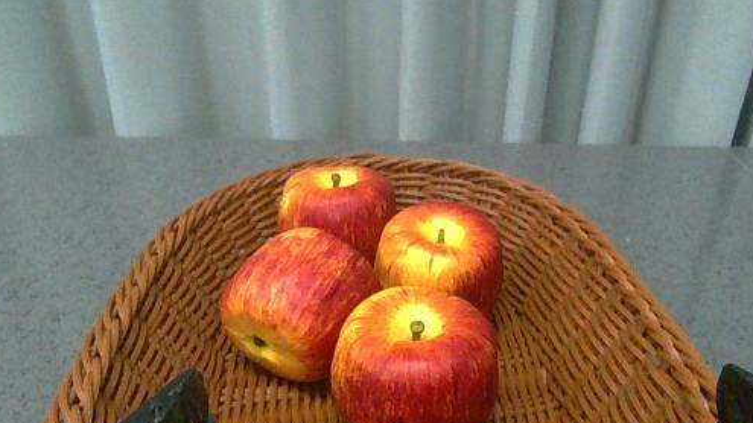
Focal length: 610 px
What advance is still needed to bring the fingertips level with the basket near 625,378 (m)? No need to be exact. About 0.11 m.
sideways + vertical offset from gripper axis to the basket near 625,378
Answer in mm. It's 86 mm right and 107 mm down in the gripper's frame.
